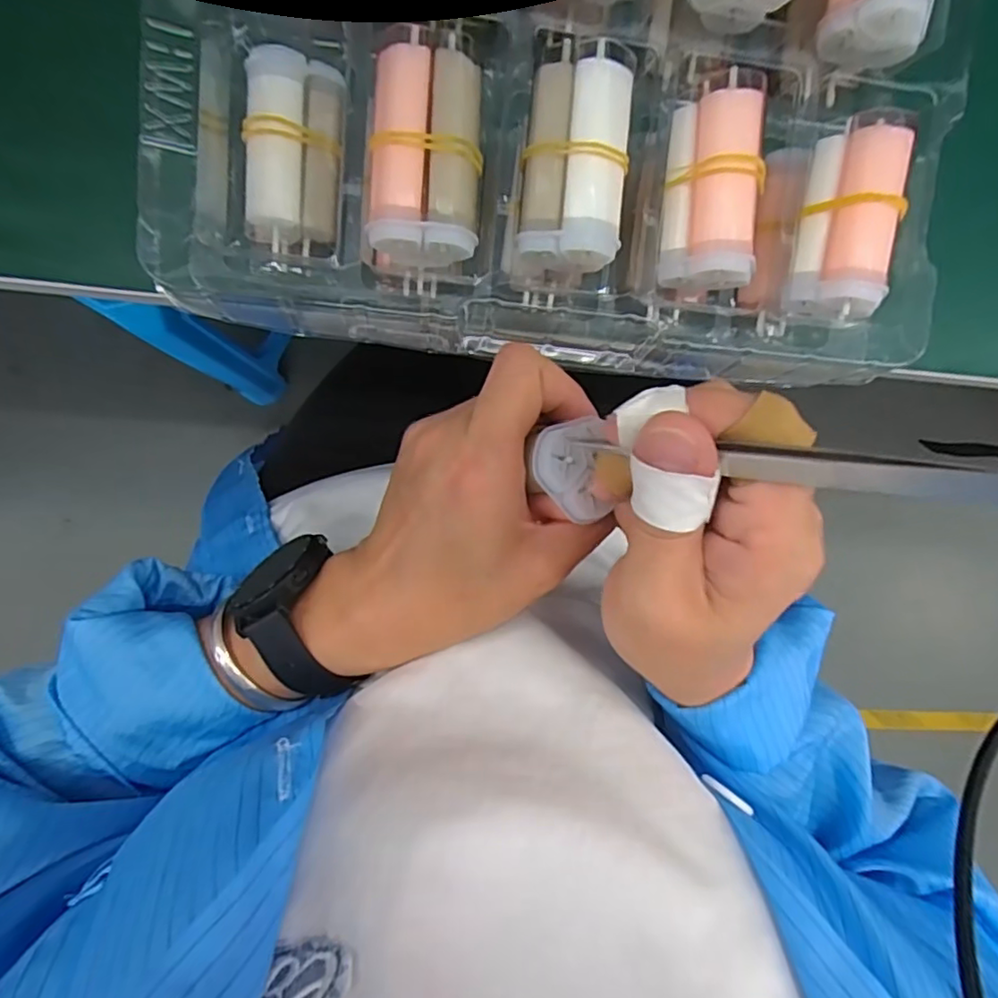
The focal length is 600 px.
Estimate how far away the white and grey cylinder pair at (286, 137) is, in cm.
22.9
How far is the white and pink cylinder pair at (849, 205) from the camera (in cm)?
22.2
